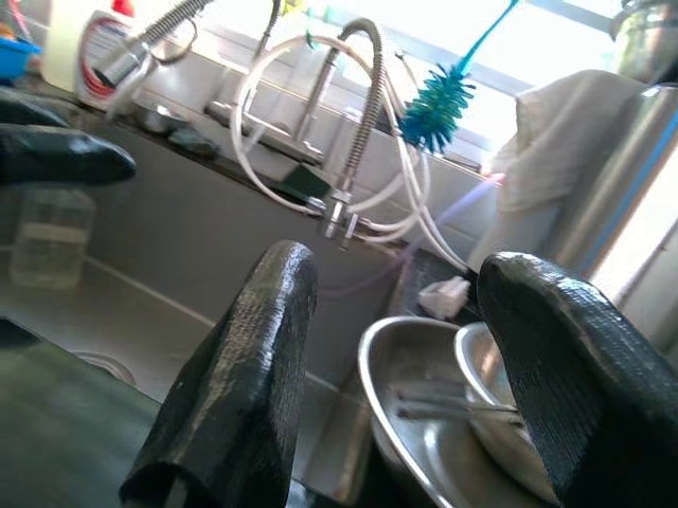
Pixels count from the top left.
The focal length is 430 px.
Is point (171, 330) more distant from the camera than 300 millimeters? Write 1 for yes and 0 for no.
1

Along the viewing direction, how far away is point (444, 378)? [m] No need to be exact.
About 0.23 meters from the camera.

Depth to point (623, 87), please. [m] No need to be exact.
0.39 meters from the camera.

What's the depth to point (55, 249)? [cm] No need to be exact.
54 centimeters from the camera.

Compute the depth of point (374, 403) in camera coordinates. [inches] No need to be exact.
Roughly 7 inches.

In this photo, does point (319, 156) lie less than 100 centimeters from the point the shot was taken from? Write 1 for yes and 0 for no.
1

